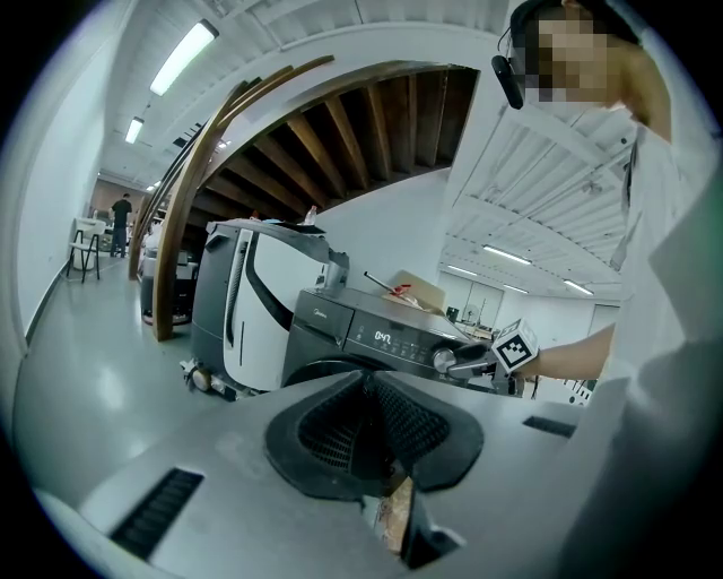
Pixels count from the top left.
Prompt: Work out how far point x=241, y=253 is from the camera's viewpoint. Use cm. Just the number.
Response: 67.7

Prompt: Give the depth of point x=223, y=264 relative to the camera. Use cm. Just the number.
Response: 68.2

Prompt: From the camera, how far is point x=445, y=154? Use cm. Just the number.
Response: 144.2

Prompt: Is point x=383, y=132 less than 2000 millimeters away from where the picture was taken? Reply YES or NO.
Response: YES.

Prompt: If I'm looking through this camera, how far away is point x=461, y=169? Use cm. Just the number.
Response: 144.8

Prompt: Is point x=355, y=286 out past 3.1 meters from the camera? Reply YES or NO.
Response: NO.

